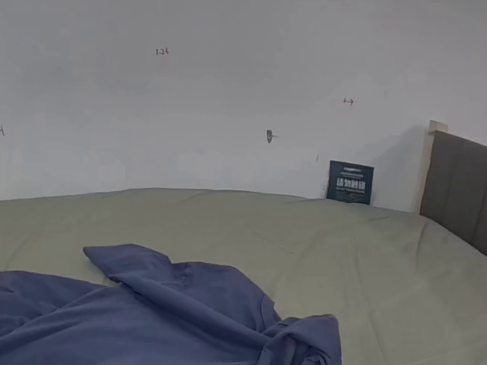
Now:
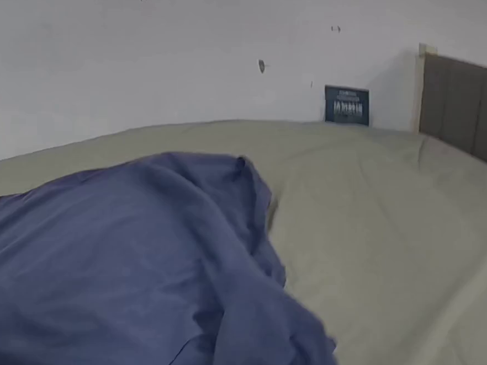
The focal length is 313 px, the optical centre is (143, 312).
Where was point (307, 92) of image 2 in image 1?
[312, 166]
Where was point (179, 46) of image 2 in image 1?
[189, 108]
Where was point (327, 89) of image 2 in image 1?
[332, 164]
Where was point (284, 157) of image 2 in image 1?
[279, 247]
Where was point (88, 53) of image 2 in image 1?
[97, 104]
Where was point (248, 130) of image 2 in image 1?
[247, 207]
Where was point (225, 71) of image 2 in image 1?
[231, 138]
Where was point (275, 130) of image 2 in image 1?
[274, 209]
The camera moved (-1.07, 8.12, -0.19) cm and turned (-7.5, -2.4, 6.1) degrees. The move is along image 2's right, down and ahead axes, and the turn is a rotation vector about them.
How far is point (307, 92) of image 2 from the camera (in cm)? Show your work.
In image 1: (312, 166)
Lens distortion: too large to triangulate
Estimated depth: about 79.2 cm
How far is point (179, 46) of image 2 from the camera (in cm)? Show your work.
In image 1: (189, 108)
Lens distortion: too large to triangulate
Estimated depth: about 76.6 cm
